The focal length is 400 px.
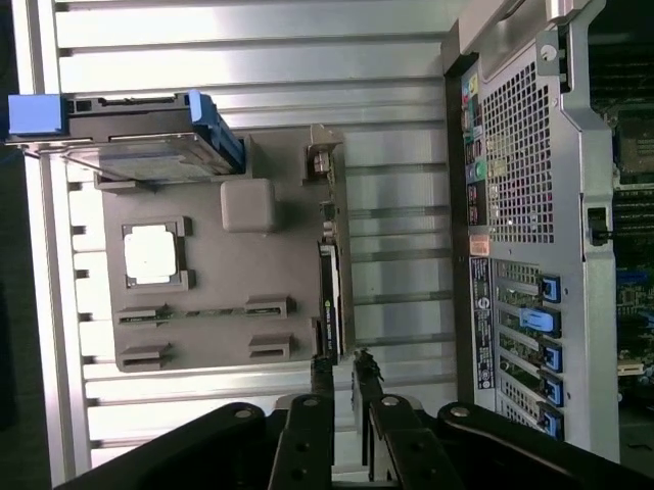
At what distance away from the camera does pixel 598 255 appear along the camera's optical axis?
8.12 inches

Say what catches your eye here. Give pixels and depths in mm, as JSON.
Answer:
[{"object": "tray", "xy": [276, 265], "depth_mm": 365}, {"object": "gpu", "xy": [329, 291], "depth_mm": 291}]

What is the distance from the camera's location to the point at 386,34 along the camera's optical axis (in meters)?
0.365

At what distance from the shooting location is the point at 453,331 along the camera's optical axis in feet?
1.227

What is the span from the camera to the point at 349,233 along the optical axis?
371mm

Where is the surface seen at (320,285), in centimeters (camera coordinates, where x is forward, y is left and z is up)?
(29.2, 0.4, -2.6)

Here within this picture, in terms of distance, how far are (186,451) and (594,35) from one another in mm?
428

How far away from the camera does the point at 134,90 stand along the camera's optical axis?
1.193ft

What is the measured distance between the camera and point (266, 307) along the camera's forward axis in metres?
0.343

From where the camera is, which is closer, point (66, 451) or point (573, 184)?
point (573, 184)

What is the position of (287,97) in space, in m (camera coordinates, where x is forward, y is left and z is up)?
(0.366, 0.035, 0.139)

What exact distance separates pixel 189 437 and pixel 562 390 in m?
0.225

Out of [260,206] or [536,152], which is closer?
[260,206]

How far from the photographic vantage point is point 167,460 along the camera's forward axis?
8.0 cm

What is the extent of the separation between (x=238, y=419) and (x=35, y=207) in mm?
369

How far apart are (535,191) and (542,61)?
0.074m

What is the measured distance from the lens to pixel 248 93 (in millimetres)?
365

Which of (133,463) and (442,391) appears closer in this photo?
(133,463)
